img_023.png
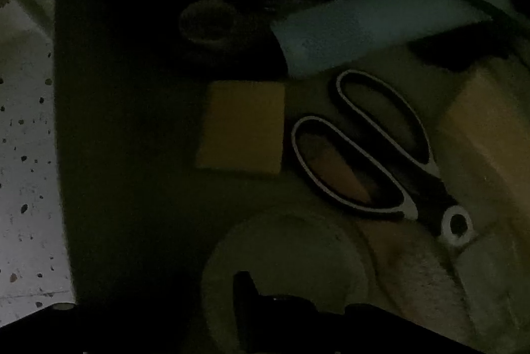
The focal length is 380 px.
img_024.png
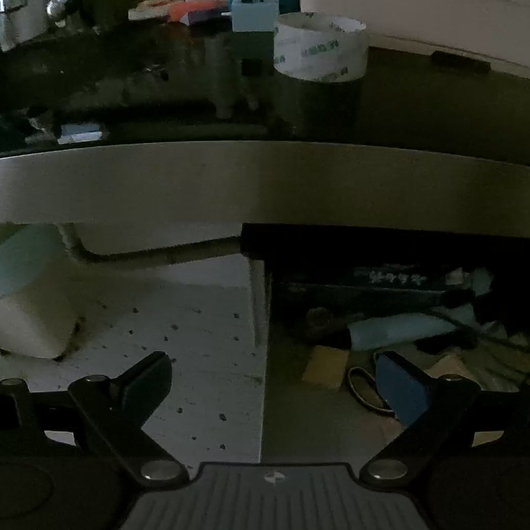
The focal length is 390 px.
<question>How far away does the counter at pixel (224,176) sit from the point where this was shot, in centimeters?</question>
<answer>24.3</answer>
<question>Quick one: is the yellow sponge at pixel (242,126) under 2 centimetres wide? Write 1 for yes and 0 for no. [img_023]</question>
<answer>0</answer>
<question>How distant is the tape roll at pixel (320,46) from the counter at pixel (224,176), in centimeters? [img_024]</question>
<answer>13.1</answer>
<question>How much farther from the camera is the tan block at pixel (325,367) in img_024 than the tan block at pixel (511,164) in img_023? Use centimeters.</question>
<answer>27.3</answer>
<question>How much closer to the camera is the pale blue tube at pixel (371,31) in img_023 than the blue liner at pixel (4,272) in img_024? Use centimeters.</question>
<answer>38.4</answer>
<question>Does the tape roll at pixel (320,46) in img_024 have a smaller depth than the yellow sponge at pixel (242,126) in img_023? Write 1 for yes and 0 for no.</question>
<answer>0</answer>
